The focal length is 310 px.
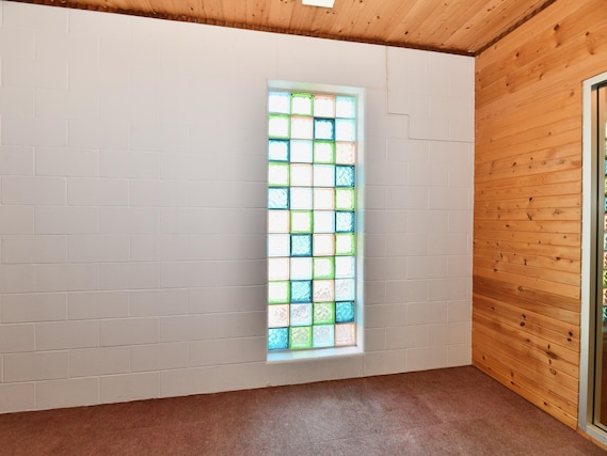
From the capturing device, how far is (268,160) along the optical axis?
2336mm

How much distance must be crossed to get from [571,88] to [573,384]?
70.4 inches

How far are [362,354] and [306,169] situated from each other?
1.53 metres

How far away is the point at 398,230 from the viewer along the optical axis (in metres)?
2.54

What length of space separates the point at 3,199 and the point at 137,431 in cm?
168

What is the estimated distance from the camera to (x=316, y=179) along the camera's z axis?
2.51 metres

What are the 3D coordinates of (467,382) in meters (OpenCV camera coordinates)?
(1.26, 1.19, 2.42)

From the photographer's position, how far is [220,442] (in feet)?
5.76

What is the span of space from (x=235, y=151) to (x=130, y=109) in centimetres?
75

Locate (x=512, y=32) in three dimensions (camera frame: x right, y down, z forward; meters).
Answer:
(1.52, -1.43, 2.31)

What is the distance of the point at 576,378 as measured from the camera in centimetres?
189

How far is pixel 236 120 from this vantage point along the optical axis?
2.25 m

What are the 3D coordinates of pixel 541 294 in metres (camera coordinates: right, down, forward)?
(1.59, 0.44, 2.12)

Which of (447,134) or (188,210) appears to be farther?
(447,134)

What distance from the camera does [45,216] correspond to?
2000 mm

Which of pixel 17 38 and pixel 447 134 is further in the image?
pixel 447 134

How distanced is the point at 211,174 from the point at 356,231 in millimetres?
1216

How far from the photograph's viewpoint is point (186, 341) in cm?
220

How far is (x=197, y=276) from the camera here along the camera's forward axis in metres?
2.21

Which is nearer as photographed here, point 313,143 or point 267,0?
point 267,0

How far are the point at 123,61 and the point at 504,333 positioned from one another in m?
3.37
